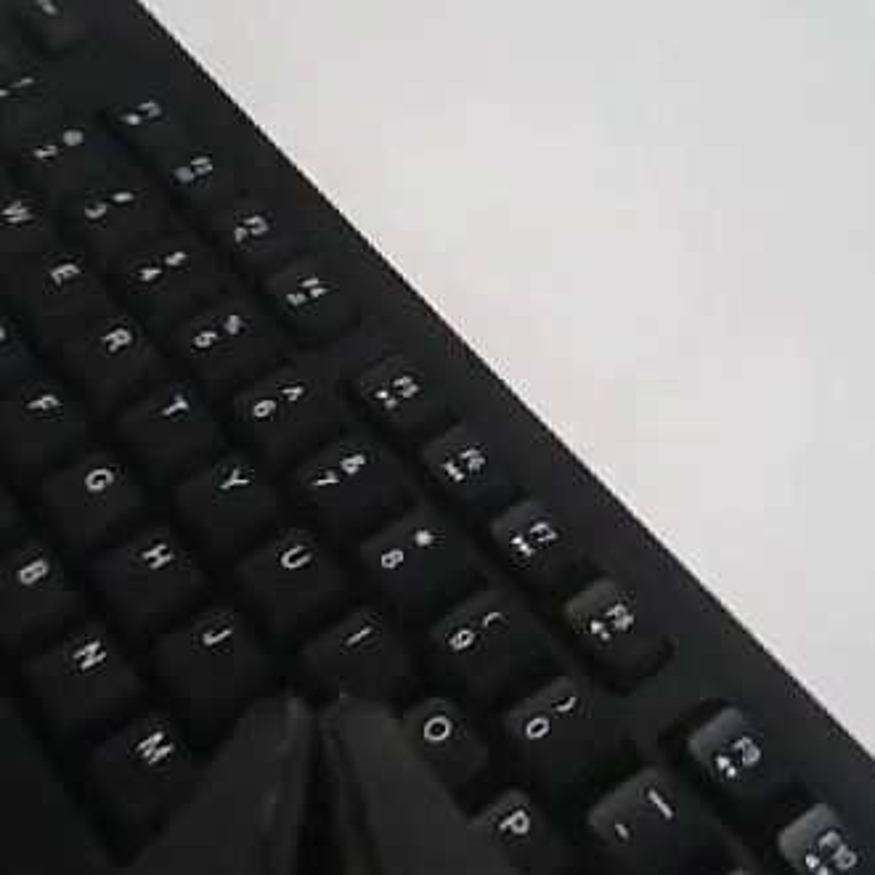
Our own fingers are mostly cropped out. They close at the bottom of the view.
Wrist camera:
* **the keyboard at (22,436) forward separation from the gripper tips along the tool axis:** 11.9 cm.
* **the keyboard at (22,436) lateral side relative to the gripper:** Left.
